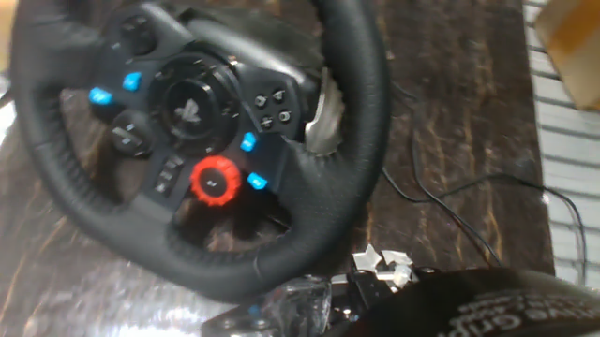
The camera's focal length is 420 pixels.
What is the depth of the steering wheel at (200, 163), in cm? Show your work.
Actual size ≈ 18.4 cm
Opposite edges: (200, 40), (200, 292)
Apparent size = 292 - 40 = 252 px
Distance from the camera = focal length × actual size / apparent size = 420 × 18.4 / 252 = 30.7 cm
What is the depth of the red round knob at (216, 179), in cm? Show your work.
Actual size ≈ 3.7 cm
Opposite edges: (195, 194), (237, 166)
Apparent size = √((237 - 195)² + (194 - 166)²) = 50 px
Distance from the camera = focal length × actual size / apparent size = 420 × 3.7 / 50 = 31.1 cm
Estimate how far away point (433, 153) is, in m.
0.514
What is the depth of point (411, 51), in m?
0.578
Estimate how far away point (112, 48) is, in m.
0.296
